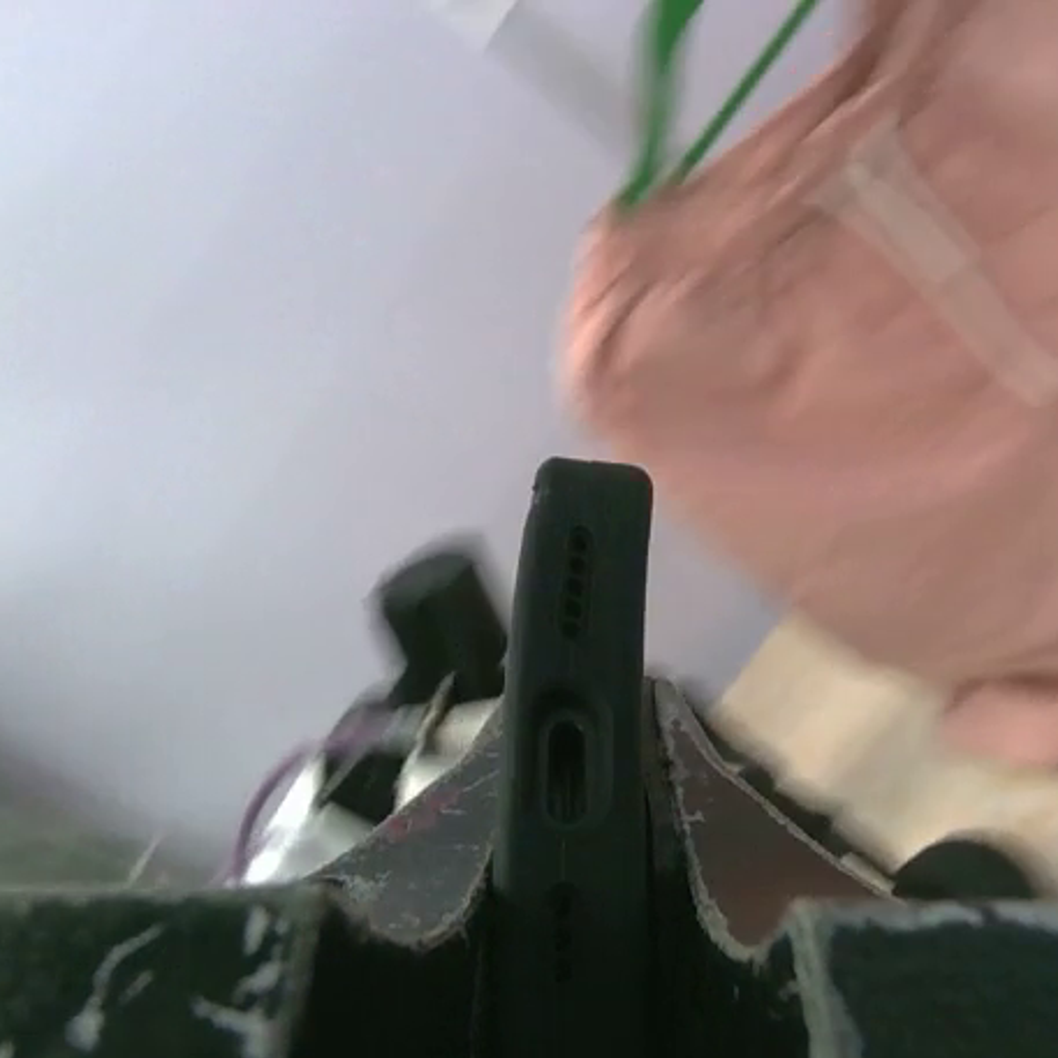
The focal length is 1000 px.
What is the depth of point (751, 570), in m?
0.58
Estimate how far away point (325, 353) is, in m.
0.80
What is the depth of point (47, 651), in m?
0.82
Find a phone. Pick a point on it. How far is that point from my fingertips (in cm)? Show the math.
Where the fingertips would meet: pixel (603, 700), depth ≈ 14.9 cm
Phone: pixel (584, 635), depth ≈ 9.1 cm
Forward = object depth - fingertip depth = 9.1 - 14.9 = -5.8 cm
Right of the fingertips ≈ 0.0 cm
Down from the fingertips ≈ -1.4 cm
Total distance = √(forward² + right² + down²) = √((-5.8)² + 0.0² + (-1.4)²) = 6.0 cm
